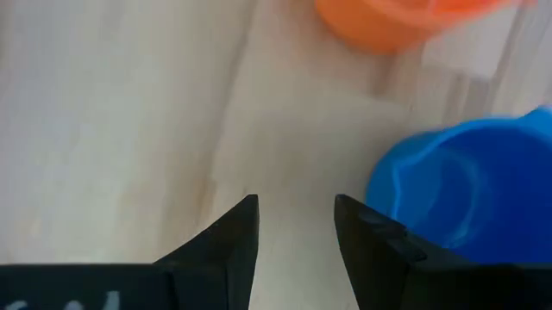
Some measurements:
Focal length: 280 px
If a spotlight crossed the photo starting at the right edge, would it light the light blue cup at 461,184 after or before lighting the centre?

before

Relative to the gripper in the camera image, which side does the light blue cup at 461,184 leave unoccupied, right or left?

left

Would the orange cup at 382,26 mostly fit inside a crop of the image's left half?

no

